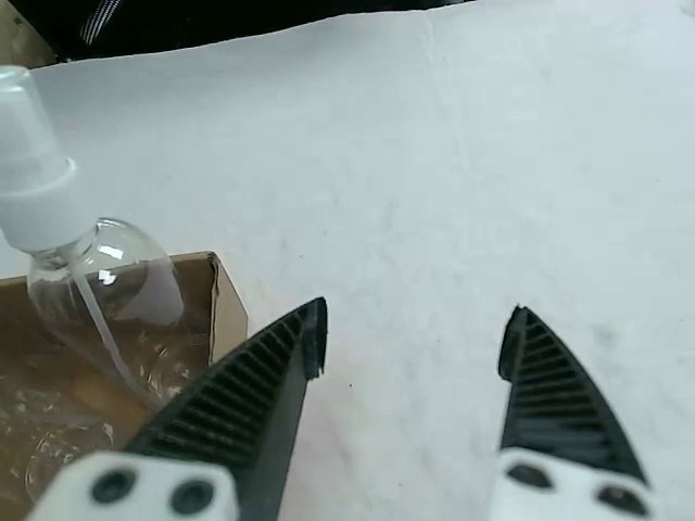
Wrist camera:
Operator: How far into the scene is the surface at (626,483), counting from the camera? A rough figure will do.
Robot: Approx. 8 cm
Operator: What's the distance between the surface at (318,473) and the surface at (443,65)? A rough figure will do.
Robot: Approx. 29 cm
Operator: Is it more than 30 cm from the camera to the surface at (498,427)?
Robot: No
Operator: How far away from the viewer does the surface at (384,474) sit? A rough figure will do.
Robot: Approx. 20 cm
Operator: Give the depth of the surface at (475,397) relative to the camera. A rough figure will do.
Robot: Approx. 21 cm
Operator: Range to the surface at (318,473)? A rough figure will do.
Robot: Approx. 20 cm
